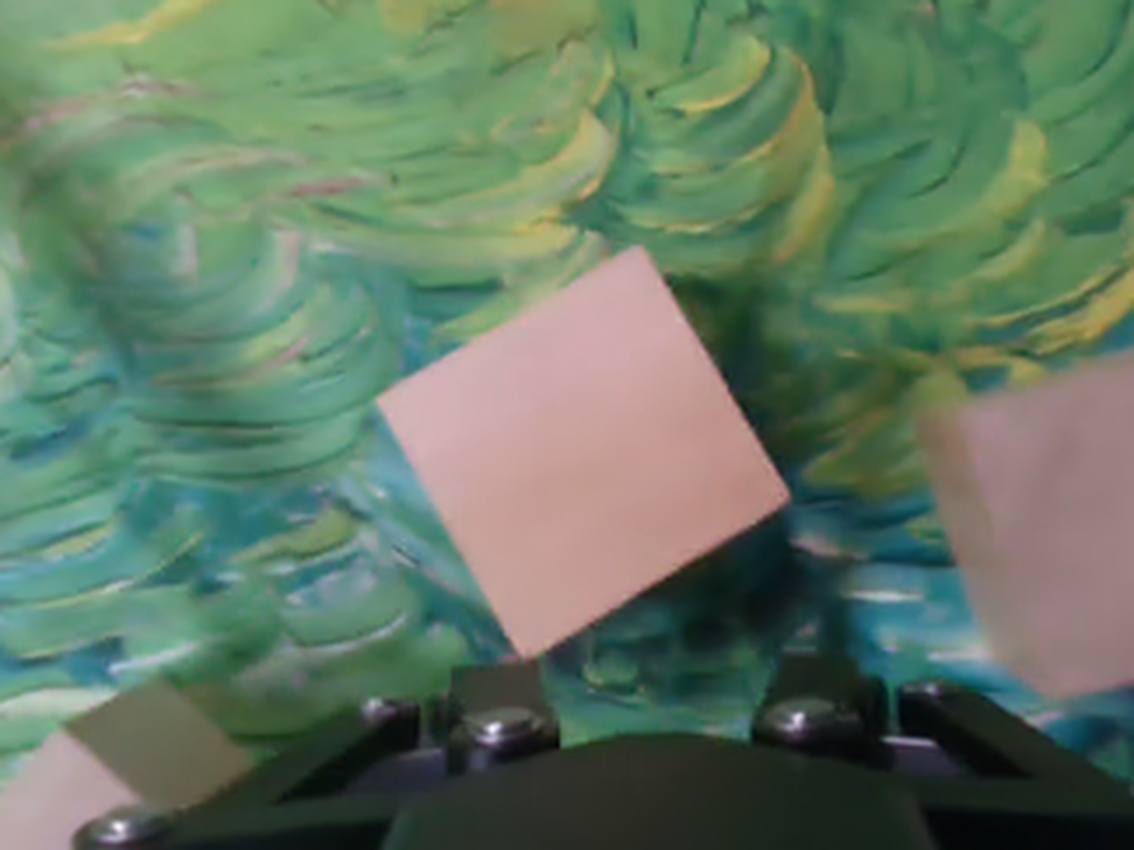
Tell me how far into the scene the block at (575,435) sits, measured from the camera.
approximately 30.4 centimeters

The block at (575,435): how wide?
approximately 5.9 centimeters

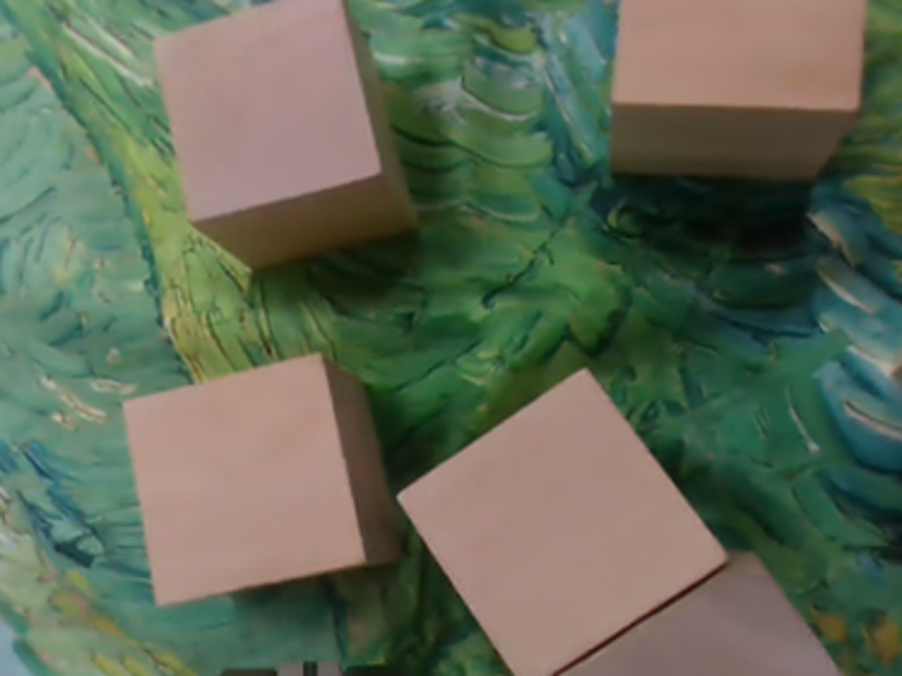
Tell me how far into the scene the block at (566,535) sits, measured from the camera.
approximately 27.4 centimeters

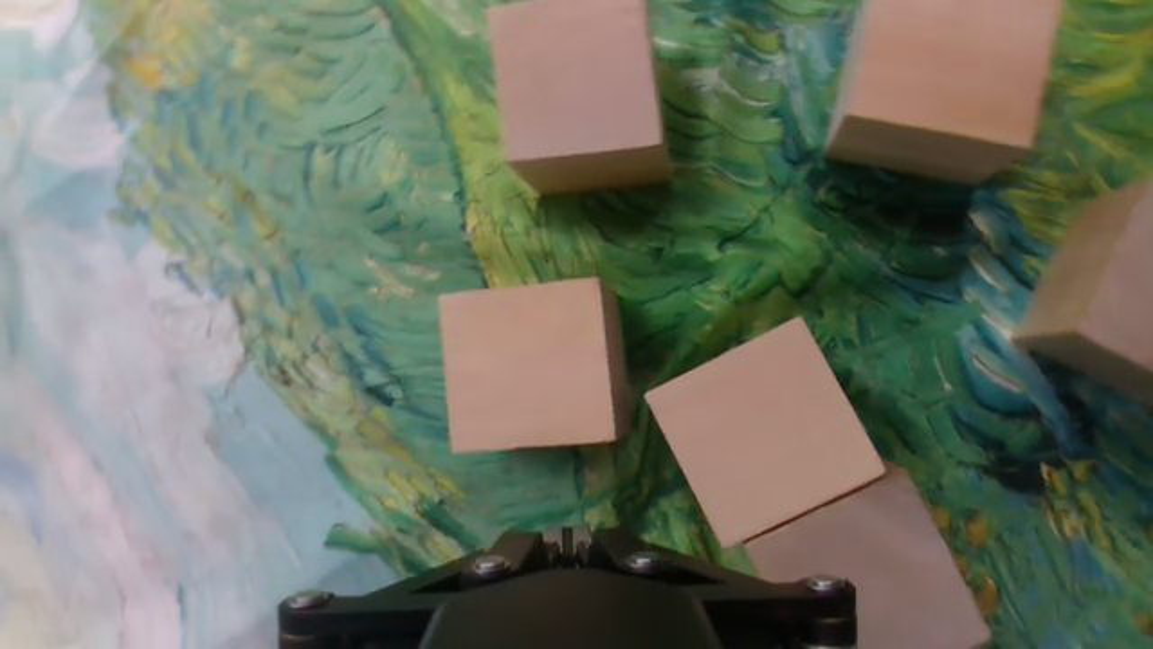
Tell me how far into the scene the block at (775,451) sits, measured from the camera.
approximately 27.4 centimeters

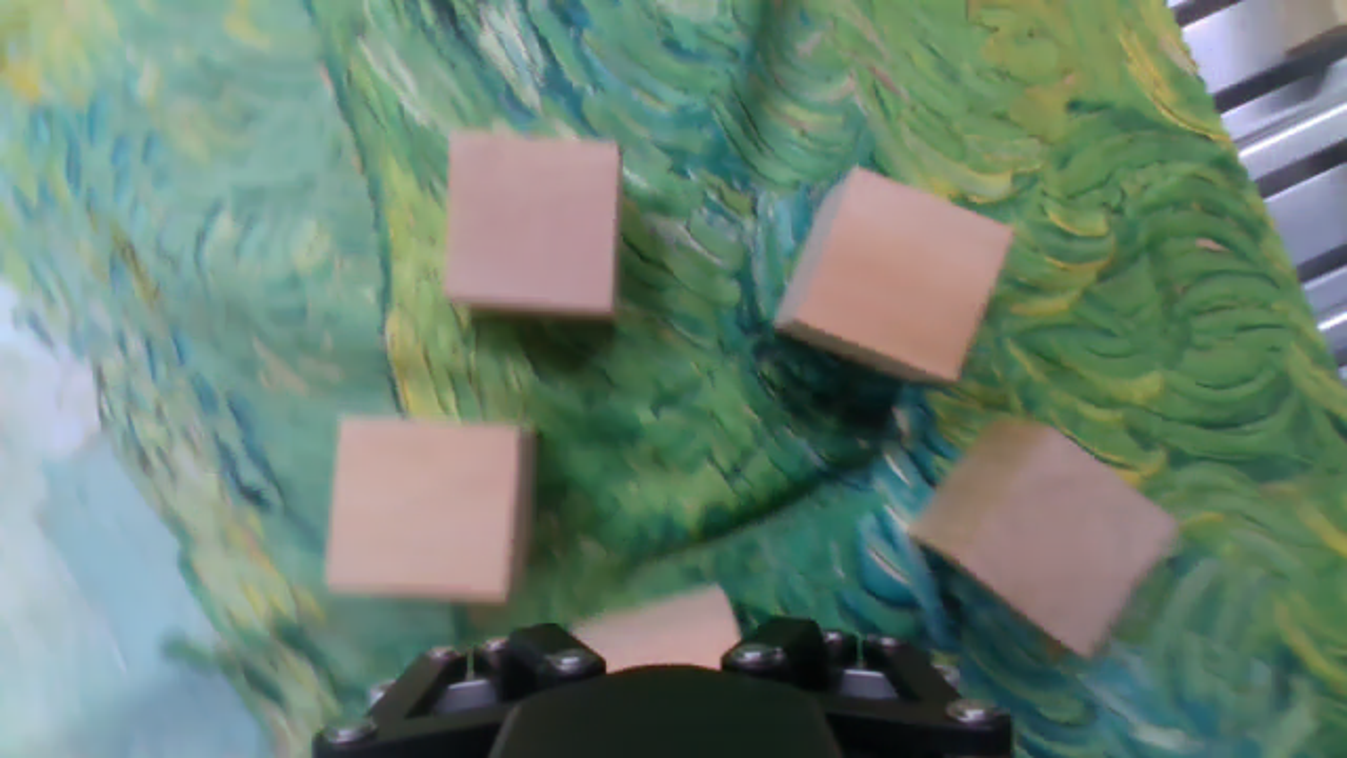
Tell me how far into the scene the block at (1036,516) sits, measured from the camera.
approximately 32.7 centimeters

